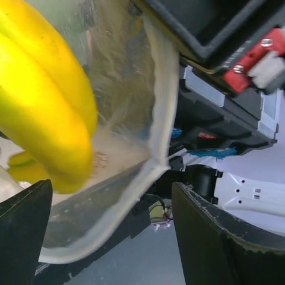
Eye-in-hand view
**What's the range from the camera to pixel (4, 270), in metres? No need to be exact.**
0.08 m

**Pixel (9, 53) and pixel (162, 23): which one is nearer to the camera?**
pixel (162, 23)

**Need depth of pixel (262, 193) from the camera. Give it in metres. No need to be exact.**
0.42 m

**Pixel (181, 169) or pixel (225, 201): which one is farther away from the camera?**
pixel (181, 169)

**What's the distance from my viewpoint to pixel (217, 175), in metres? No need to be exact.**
0.46 m

